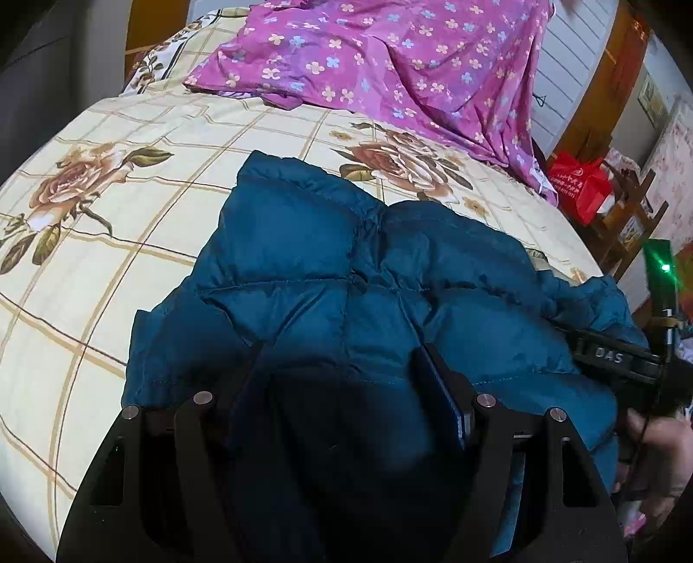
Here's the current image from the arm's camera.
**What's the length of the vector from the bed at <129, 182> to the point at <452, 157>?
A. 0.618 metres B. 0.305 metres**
A. 0.618 metres

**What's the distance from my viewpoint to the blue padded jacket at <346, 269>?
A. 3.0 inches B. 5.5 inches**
B. 5.5 inches

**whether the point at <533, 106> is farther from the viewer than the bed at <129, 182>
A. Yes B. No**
A. Yes

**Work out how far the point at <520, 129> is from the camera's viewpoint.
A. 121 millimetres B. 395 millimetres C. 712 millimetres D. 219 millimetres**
C. 712 millimetres

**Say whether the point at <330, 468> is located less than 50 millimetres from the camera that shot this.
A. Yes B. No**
B. No

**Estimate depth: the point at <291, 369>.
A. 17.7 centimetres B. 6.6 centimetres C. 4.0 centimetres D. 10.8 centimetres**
D. 10.8 centimetres

